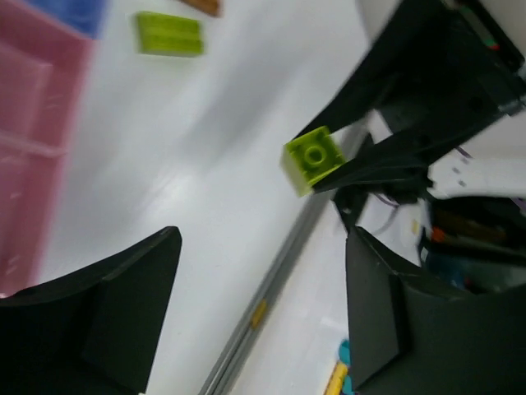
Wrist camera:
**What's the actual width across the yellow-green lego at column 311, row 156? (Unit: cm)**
4.0

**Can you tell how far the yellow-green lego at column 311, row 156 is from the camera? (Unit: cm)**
22.4

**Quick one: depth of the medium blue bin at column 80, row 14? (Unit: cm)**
22.2

